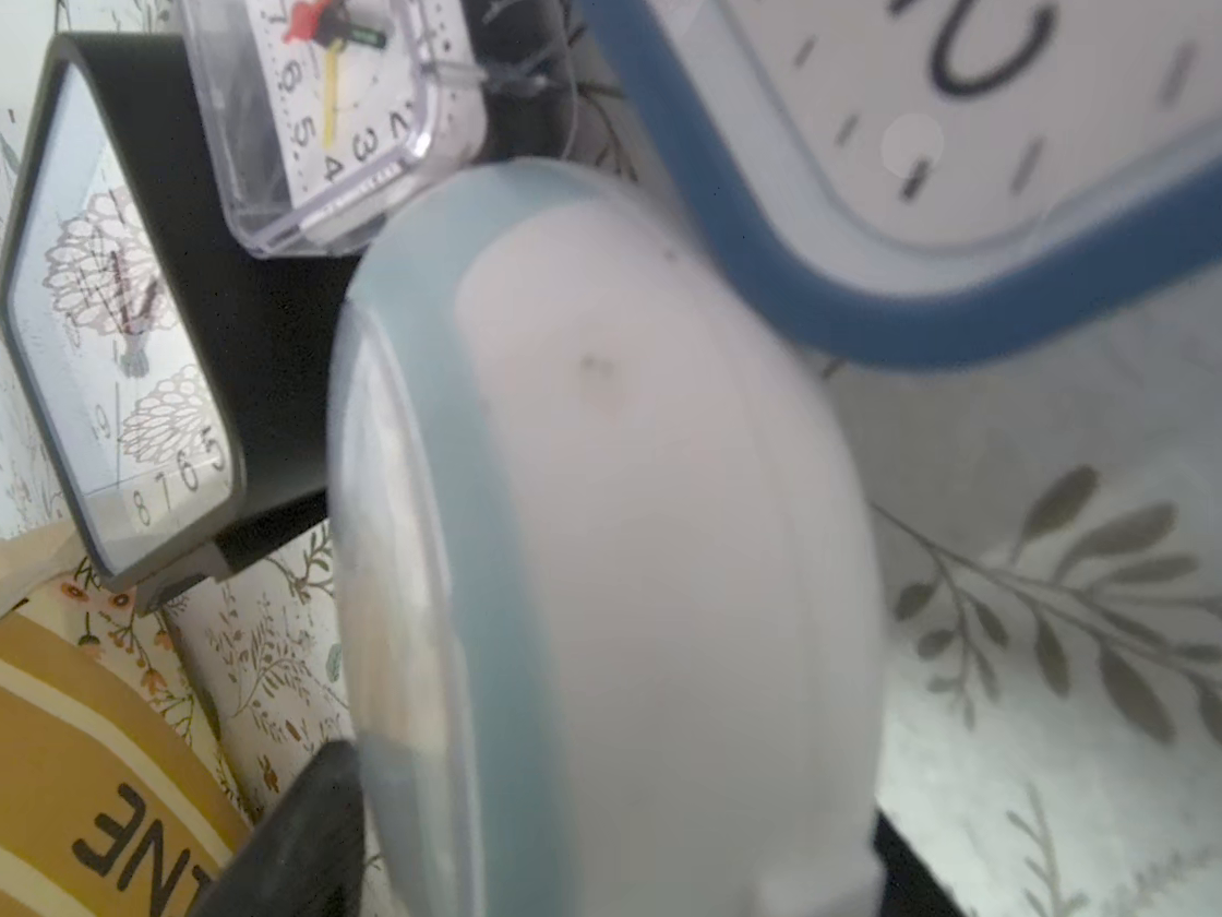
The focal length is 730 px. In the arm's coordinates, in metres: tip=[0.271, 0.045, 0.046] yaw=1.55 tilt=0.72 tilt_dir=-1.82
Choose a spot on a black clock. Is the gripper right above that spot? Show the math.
Black clock: pixel (145, 414)
Going straight down, the gripper lands at: (733, 636)
Gap right in the picture ≈ -0.159 m
Gap up in the picture ≈ 0.005 m
Picture right, in the arm's axes = (cos(yaw), sin(yaw)) = (cos(1.55), sin(1.55)) = (0.021, 1.000)
Picture up, in the arm's axes = (-sin(yaw), cos(yaw)) = (-1.000, 0.021)
Move = gap right × picture right + gap up × picture up = -0.159 × (0.021, 1.000) + 0.005 × (-1.000, 0.021) = (-0.008, -0.159) m
Target = tip + move = (0.271, 0.045) + (-0.008, -0.159) = (0.263, -0.114) m
Distance to move = √((-0.008)² + (-0.159)²) = 0.159 m
Lined up (within 0.02 m)? 0.159 ≥ 0.02, so no
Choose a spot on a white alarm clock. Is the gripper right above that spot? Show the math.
White alarm clock: pixel (1033, 4)
Going straight down, the gripper lands at: (733, 636)
Gap right in the picture ≈ 0.035 m
Gap up in the picture ≈ 0.085 m
Picture right, in the arm's axes = (cos(yaw), sin(yaw)) = (cos(1.55), sin(1.55)) = (0.021, 1.000)
Picture up, in the arm's axes = (-sin(yaw), cos(yaw)) = (-1.000, 0.021)
Move = gap right × picture right + gap up × picture up = 0.035 × (0.021, 1.000) + 0.085 × (-1.000, 0.021) = (-0.084, 0.037) m
Target = tip + move = (0.271, 0.045) + (-0.084, 0.037) = (0.187, 0.082) m
Distance to move = √((-0.084)² + 0.037²) = 0.092 m
Lined up (within 0.02 m)? 0.092 ≥ 0.02, so no
